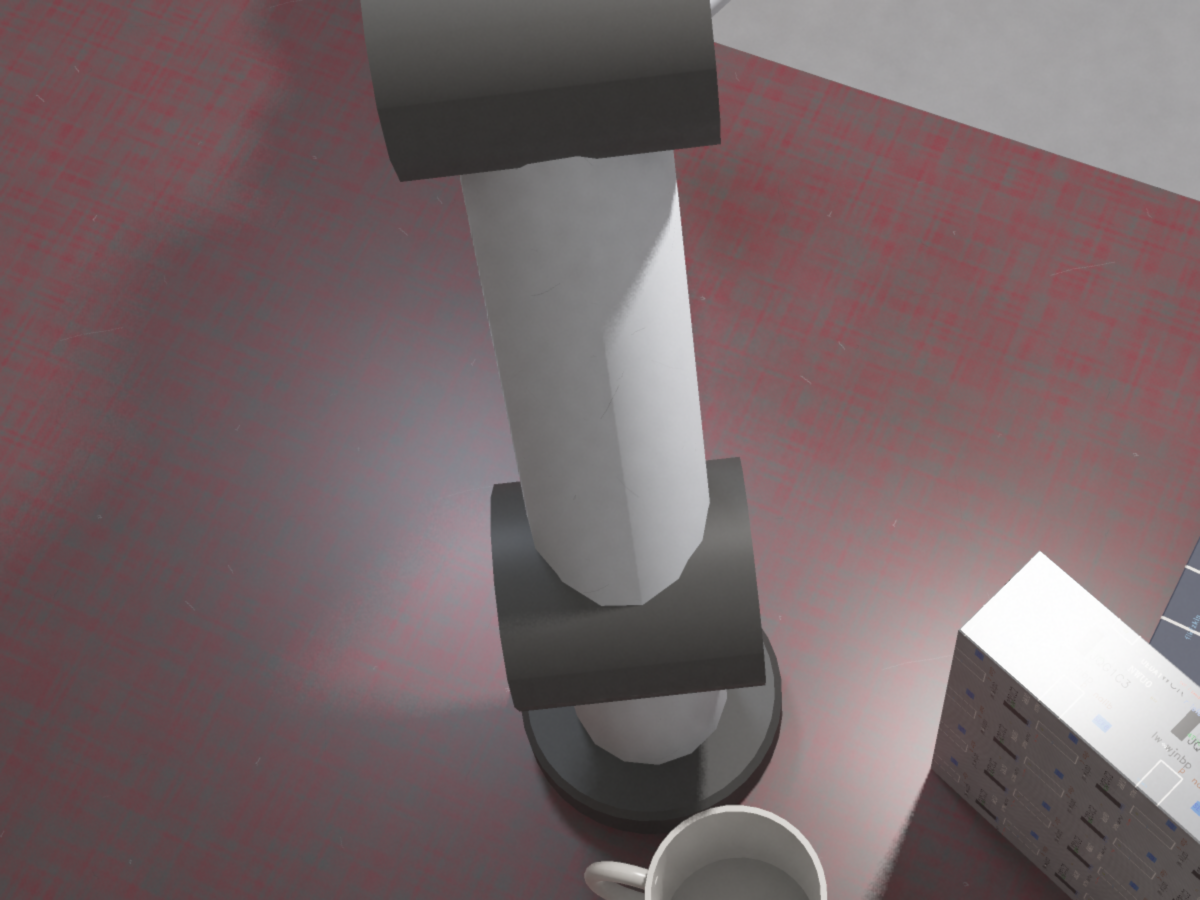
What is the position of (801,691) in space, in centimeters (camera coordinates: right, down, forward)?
(11.3, 13.5, 116.8)

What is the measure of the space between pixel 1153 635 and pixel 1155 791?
0.233m

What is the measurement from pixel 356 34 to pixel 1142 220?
52.6cm

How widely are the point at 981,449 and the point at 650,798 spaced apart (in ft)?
0.958

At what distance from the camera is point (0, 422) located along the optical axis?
128.5 cm

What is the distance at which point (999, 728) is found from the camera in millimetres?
999

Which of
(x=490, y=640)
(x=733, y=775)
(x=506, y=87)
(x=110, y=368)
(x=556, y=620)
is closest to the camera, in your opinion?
(x=506, y=87)

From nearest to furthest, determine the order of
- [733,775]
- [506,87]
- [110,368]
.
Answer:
[506,87]
[733,775]
[110,368]

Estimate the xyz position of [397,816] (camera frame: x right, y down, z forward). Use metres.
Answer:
(-0.113, 0.204, 1.157)

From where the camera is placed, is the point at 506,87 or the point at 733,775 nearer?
the point at 506,87

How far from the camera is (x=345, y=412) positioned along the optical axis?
126.8 centimetres

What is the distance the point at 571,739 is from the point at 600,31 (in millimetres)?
516

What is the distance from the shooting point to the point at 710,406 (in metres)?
1.249

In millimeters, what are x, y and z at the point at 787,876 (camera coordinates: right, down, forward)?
(101, 230, 1120)

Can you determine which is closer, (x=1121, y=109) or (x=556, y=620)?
(x=556, y=620)

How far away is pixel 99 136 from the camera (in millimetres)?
1371

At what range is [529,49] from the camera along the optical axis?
28.12 inches

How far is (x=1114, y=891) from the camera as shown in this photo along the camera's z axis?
1.038 m

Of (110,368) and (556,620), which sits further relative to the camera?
(110,368)

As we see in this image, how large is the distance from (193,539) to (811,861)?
430 mm

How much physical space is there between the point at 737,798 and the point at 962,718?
6.10 inches

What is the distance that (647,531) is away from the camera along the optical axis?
0.912 m

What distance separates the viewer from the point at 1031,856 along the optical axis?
1109mm
